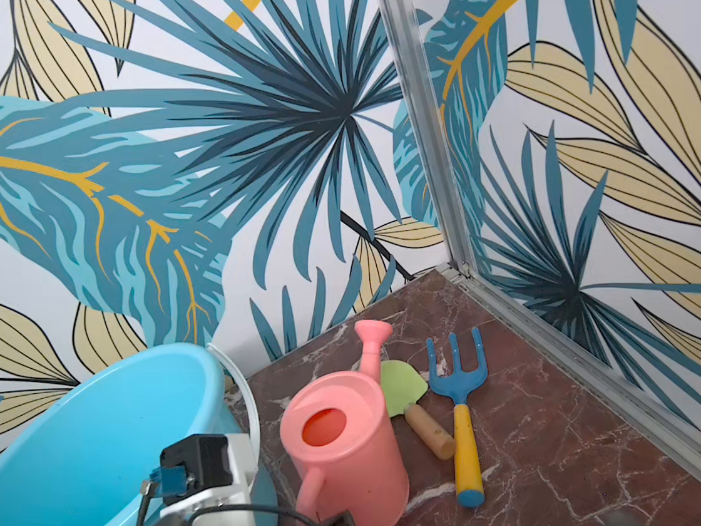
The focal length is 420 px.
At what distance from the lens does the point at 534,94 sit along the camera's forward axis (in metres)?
0.416

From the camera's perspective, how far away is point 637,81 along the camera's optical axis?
302 millimetres

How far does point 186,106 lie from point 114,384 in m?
0.322

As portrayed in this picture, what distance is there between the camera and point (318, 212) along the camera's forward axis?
66.1 cm

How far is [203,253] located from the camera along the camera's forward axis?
0.629 meters

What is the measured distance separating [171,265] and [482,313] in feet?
1.453

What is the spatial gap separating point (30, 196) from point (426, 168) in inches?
20.61

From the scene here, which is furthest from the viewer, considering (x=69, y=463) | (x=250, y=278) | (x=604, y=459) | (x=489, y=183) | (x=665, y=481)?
(x=250, y=278)

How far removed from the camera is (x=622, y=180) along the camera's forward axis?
1.149ft

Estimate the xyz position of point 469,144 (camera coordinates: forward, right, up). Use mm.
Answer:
(583, 167, 152)

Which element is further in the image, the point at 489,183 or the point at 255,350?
the point at 255,350

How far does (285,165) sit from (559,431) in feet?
1.557

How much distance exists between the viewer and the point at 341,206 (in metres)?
0.669

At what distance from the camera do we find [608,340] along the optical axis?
1.530 feet

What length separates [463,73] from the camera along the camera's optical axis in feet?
1.716

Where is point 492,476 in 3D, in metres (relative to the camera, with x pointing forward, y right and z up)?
(0.391, 0.141, -0.196)

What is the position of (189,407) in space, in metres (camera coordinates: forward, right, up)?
(0.464, -0.170, -0.146)

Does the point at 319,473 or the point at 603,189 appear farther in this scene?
the point at 603,189

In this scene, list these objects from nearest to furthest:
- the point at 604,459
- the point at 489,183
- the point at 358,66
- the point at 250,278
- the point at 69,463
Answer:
the point at 604,459 → the point at 69,463 → the point at 489,183 → the point at 358,66 → the point at 250,278

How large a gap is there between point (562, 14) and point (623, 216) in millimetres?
170

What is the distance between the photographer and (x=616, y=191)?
0.363 meters

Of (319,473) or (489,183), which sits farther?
(489,183)

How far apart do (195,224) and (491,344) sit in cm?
43.1
